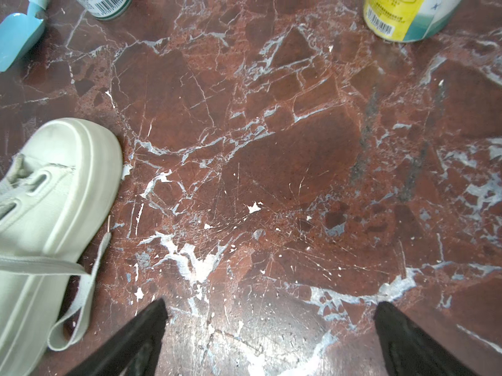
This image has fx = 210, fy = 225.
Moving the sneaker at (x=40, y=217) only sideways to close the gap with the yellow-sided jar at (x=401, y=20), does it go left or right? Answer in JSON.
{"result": "right"}
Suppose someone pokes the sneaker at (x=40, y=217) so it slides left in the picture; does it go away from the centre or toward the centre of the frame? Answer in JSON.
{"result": "away from the centre"}
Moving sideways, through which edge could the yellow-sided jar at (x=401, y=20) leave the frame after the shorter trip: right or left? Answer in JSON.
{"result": "right"}
